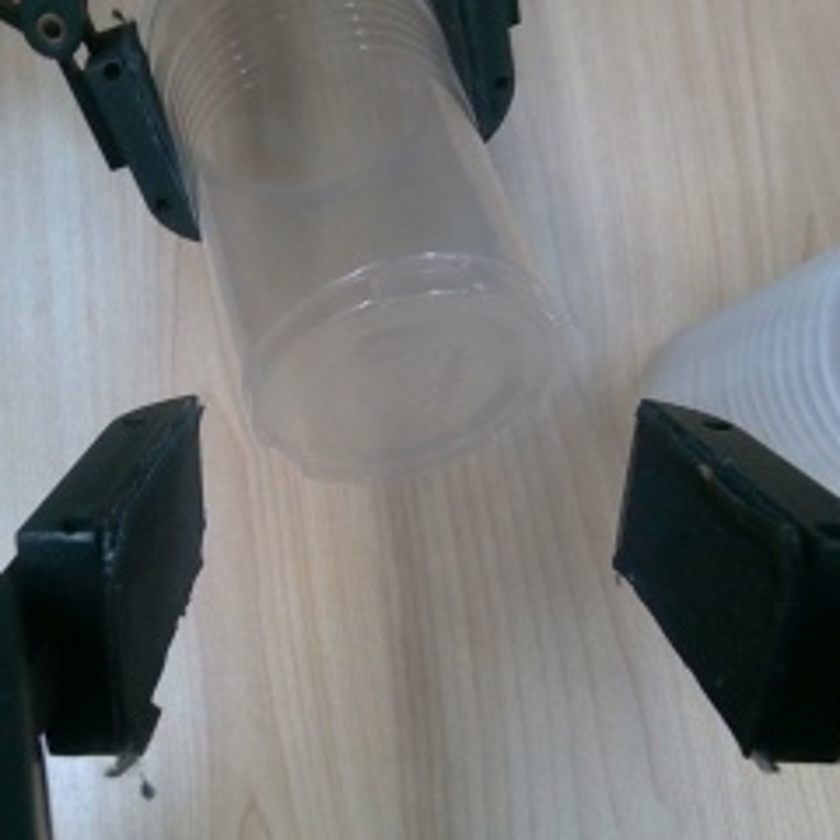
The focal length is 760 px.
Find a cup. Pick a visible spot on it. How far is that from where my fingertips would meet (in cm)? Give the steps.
Where the fingertips would meet: pixel (398, 463), depth ≈ 11.2 cm
Cup: pixel (383, 295), depth ≈ 10.2 cm
Ahead = object depth - fingertip depth = 10.2 - 11.2 = -1.0 cm
Right of the fingertips ≈ -0.3 cm
Down from the fingertips ≈ -2.3 cm
Total distance = √(ahead² + right² + down²) = √((-1.0)² + (-0.3)² + (-2.3)²) = 2.5 cm
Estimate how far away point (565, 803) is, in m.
0.240
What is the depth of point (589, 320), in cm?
26.6
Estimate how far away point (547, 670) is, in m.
0.246
